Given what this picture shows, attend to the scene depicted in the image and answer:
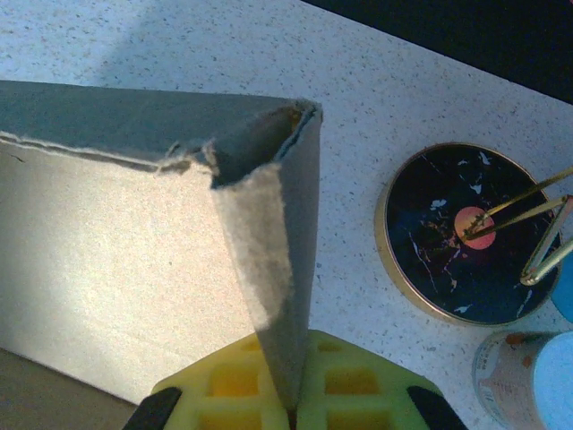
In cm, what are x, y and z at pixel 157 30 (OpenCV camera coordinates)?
(-12.4, -17.8, 33.0)

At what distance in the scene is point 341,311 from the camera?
273 millimetres

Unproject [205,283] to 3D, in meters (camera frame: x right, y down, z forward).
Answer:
(-0.032, 0.025, 0.134)

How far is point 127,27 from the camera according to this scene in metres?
0.328

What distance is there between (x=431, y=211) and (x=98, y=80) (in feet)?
1.016

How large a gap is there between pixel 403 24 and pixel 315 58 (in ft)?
0.313

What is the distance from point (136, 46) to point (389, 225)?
27.9cm

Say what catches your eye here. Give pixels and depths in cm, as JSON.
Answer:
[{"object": "paper box", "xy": [116, 260], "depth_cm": 14.5}]

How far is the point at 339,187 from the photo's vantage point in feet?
0.993

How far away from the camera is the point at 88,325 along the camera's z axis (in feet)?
0.548

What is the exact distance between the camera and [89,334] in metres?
0.169

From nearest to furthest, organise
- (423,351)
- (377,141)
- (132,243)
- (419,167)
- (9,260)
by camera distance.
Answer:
(132,243) → (9,260) → (423,351) → (419,167) → (377,141)

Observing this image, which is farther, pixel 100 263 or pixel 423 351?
pixel 423 351

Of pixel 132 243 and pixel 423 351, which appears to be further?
pixel 423 351

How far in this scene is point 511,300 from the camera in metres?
0.268

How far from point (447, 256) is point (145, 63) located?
31.1 centimetres

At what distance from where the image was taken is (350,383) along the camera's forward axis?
7.2 cm

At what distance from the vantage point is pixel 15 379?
190mm
